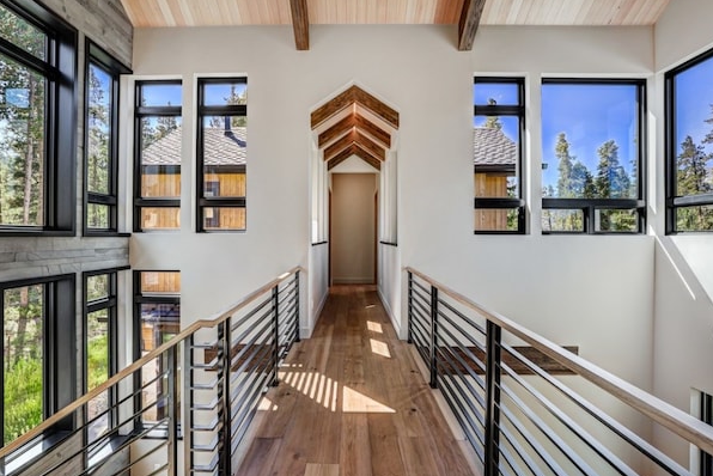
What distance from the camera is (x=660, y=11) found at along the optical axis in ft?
15.1

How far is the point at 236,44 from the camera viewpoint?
483cm

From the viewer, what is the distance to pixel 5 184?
3306 mm

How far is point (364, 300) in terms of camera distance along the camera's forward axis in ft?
24.3

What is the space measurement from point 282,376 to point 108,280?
267 centimetres

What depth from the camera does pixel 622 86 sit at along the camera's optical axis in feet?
16.3

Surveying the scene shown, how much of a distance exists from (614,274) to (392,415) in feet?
11.7

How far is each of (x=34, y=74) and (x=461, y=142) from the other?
14.5 ft

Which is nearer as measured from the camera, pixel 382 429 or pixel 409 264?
pixel 382 429

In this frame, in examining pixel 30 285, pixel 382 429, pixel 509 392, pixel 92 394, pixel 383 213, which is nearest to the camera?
pixel 92 394

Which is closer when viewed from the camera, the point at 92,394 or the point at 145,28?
the point at 92,394

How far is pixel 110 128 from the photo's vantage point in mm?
4714

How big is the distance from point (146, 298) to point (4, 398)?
6.24 ft

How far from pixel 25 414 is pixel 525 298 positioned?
523 centimetres

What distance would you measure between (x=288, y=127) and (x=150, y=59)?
1.90 m

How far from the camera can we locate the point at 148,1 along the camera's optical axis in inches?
179

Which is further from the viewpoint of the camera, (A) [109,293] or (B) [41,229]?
(A) [109,293]

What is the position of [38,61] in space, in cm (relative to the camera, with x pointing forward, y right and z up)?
(362, -292, 162)

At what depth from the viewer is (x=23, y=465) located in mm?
3245

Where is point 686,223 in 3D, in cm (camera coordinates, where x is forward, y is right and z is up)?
(447, 369, 17)

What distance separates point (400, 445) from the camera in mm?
2446

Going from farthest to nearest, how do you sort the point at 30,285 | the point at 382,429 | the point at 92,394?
the point at 30,285 > the point at 382,429 > the point at 92,394

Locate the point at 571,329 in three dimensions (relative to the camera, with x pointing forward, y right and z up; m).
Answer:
(4.81, 2.60, -1.11)
